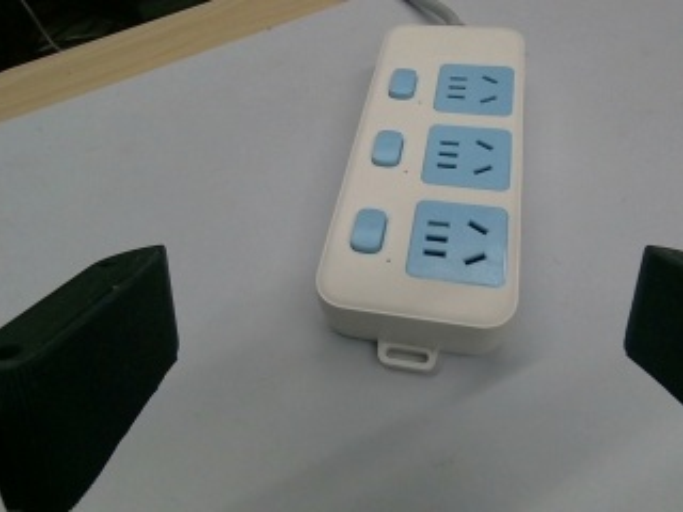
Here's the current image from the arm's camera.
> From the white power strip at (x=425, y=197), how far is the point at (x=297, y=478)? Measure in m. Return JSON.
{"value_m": 0.11}
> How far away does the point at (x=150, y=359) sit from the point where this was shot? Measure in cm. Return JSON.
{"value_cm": 8}
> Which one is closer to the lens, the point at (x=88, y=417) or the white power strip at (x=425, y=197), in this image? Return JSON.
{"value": "point at (x=88, y=417)"}
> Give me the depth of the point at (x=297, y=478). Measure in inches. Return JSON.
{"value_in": 6}
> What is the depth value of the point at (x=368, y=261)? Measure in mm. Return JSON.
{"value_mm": 167}
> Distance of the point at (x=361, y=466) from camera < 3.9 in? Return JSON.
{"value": false}
